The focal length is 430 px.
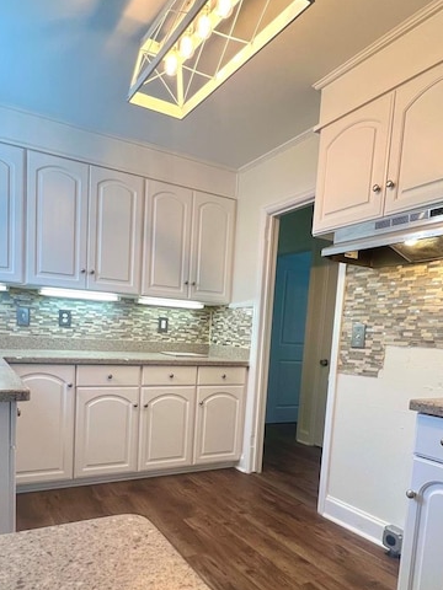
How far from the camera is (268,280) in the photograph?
3282 millimetres

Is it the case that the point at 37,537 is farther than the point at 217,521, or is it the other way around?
the point at 217,521

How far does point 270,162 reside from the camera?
3.35 metres

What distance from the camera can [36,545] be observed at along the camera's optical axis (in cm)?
49

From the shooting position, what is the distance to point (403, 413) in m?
2.13

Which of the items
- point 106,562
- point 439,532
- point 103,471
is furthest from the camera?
point 103,471

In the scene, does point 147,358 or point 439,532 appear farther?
point 147,358

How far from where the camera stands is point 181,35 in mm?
1634

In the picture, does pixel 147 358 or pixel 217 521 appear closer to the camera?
pixel 217 521

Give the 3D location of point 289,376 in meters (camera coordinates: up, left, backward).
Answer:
(-1.08, -0.86, -5.39)

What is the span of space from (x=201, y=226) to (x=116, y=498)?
211 centimetres

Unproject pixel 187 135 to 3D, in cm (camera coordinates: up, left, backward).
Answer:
(101, 24, -314)

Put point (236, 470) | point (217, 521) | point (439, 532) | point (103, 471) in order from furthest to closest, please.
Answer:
point (236, 470) → point (103, 471) → point (217, 521) → point (439, 532)

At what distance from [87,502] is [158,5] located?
2.50m

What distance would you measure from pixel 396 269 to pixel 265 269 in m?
1.14

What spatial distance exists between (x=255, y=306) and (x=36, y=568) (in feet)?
9.50

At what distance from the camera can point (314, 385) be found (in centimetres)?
428

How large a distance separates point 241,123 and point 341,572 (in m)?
2.58

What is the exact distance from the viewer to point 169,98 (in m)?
2.71

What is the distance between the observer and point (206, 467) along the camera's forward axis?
3.15 metres

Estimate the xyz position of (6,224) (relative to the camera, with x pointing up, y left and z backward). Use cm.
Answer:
(41, 136, -276)

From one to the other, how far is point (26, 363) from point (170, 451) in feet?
3.85

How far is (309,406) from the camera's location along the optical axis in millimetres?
4255
